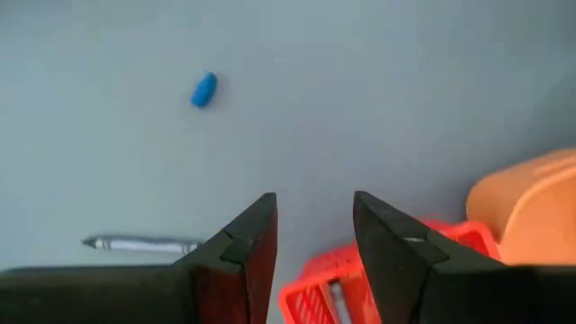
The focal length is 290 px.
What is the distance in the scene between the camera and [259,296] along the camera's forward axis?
73mm

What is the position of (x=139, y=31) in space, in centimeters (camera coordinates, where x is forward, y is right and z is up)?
(20.3, -10.3, 9.3)

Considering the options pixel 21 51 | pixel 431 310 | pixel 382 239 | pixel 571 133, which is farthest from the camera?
pixel 21 51

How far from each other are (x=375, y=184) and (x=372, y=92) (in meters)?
0.062

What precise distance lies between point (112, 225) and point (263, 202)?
180mm

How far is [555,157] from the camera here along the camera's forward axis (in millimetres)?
166

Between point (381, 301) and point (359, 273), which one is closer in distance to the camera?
point (381, 301)

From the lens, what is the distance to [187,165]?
0.690 ft

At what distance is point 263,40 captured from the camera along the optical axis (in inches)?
7.79

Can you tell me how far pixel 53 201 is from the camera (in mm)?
221

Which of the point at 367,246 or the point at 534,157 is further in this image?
the point at 534,157

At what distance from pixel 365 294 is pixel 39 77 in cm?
28.4

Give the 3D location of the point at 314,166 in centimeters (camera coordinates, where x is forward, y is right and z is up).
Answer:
(20.4, 1.9, -0.3)

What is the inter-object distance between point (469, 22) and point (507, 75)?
0.042 m

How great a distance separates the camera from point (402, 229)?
2.92 inches

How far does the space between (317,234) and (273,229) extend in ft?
0.416

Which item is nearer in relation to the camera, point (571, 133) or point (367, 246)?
point (367, 246)

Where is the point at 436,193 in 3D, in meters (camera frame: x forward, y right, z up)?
(0.199, 0.103, -0.020)

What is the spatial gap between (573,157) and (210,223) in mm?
217

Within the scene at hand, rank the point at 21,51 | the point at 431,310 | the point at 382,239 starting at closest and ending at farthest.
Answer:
the point at 431,310 < the point at 382,239 < the point at 21,51

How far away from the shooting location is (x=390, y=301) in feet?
0.253

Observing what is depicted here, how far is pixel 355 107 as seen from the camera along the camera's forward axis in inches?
7.78

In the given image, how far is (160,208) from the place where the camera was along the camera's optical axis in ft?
0.706
